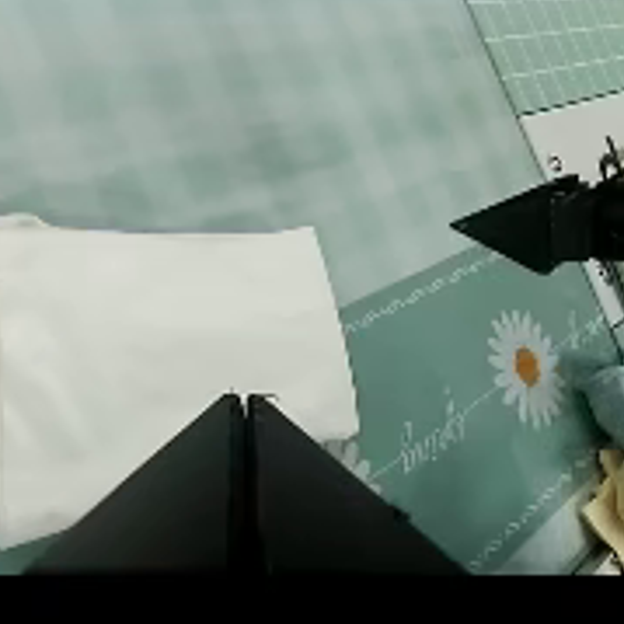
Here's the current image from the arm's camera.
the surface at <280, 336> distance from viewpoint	23.4in.
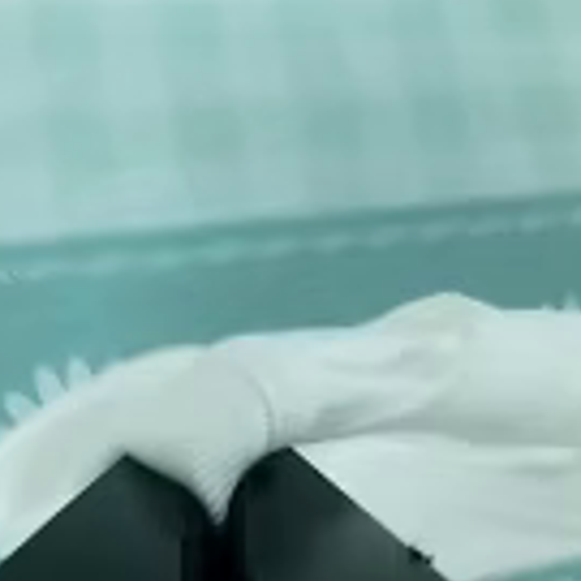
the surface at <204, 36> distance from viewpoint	25.1in.
